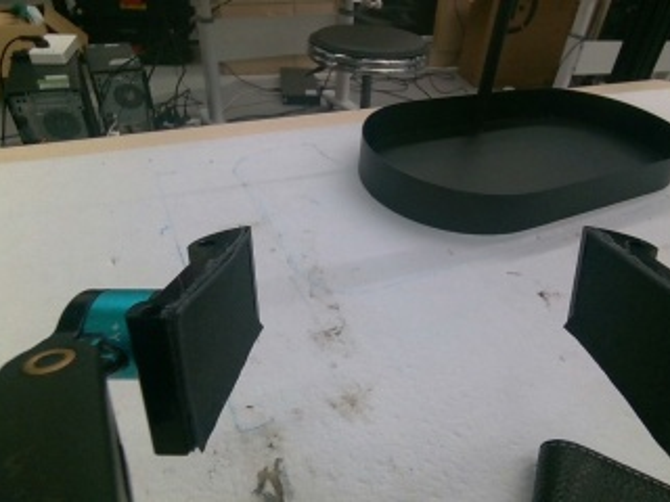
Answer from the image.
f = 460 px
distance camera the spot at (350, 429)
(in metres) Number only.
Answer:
0.181
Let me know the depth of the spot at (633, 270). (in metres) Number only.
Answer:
0.080
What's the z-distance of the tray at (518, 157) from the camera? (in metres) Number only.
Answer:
0.381
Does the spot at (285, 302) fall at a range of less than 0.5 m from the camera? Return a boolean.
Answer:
True
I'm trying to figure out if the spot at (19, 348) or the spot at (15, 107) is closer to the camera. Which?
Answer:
spot at (19, 348)
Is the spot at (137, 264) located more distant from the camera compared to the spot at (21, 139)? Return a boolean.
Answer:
False
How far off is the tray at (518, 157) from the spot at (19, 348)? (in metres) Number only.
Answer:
0.363
